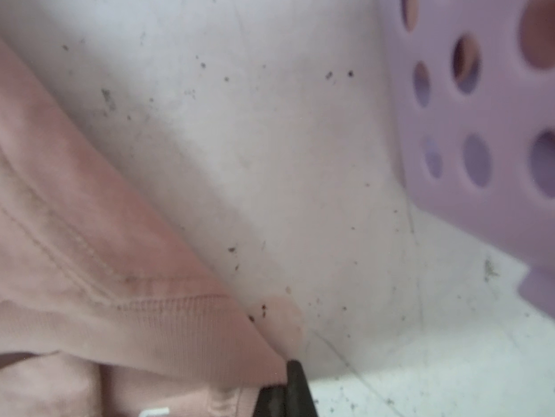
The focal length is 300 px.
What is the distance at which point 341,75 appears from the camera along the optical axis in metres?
0.084

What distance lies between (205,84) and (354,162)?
0.048 metres

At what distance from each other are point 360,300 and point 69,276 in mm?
84

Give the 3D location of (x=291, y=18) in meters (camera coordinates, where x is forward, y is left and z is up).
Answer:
(0.081, -0.004, 0.048)

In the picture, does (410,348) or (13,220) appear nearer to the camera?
(13,220)

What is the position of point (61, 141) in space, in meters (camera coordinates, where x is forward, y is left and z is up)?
(0.079, 0.056, 0.016)

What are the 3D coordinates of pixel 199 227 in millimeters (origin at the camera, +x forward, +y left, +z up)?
(91, 24, -5)

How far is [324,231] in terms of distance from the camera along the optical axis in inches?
3.61

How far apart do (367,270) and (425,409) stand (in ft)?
0.174

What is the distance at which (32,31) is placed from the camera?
0.262 ft

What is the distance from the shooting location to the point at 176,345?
8.7 cm

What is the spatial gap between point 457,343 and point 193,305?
8.6 cm

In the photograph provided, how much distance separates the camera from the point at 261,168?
0.289ft

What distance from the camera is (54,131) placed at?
7.8 centimetres

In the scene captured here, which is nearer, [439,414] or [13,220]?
[13,220]

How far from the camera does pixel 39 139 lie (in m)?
0.076

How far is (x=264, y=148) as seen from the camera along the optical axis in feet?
0.286

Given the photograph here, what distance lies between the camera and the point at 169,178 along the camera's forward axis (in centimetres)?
8.8
